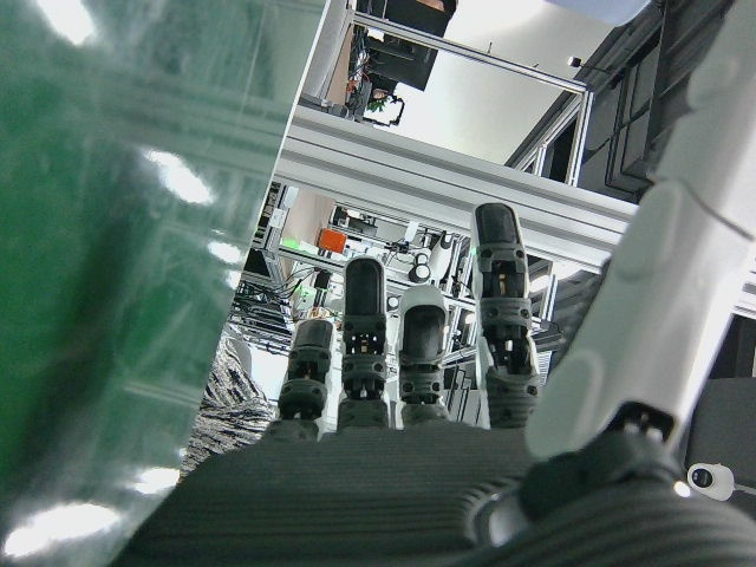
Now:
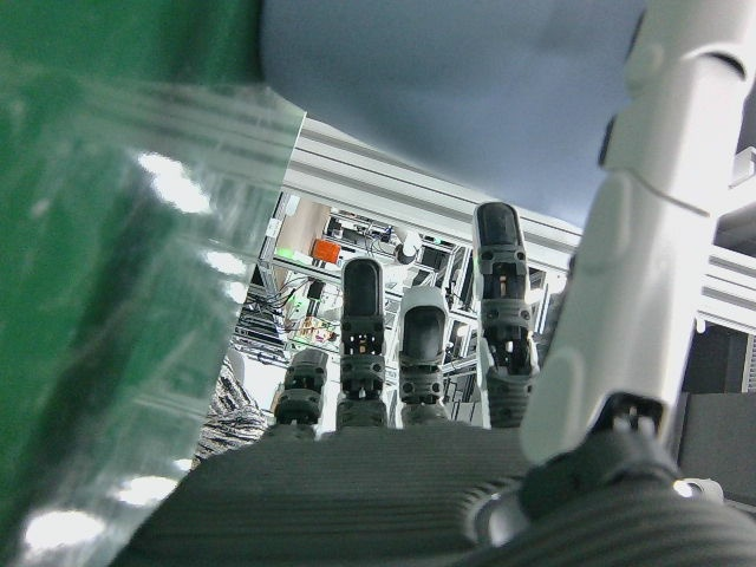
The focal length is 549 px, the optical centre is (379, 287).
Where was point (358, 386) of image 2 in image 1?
[359, 386]
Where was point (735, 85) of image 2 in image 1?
out of view
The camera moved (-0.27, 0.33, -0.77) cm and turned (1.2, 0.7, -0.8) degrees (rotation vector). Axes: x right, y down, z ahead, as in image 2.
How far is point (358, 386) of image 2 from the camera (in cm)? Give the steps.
Match in image 1: (359, 386)
Lens distortion: small
Without the rotation = (359, 386) rotated by (-1.2, -0.7, 0.8) degrees = (351, 398)
Disparity in y = 398 - 386 = 12 px
Pixels from centre = 398 - 287 = 111 px
Depth = (focal length * move down - pixels from centre * move ahead) / disparity = (549 * 0.33 - 111 * (-0.77)) / 12 = (181.17 - (-85.47)) / 12 = 266.64 / 12 = 22.2 cm
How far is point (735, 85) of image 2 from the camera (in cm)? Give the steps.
Match in image 1: out of view, so can't triangulate
Depth ≈ 7.8 cm
